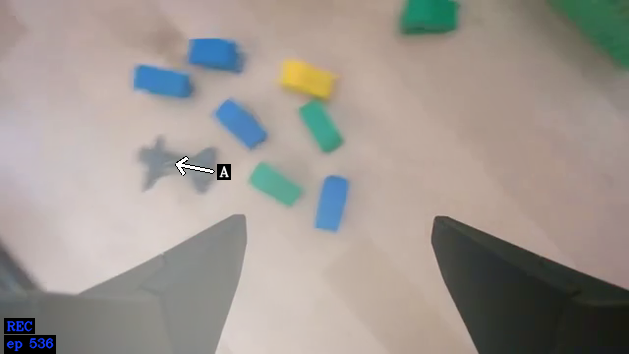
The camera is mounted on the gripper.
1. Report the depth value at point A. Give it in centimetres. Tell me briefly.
Approximately 24.5 cm.
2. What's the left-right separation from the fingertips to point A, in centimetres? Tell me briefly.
Approximately 11.5 cm to the left.
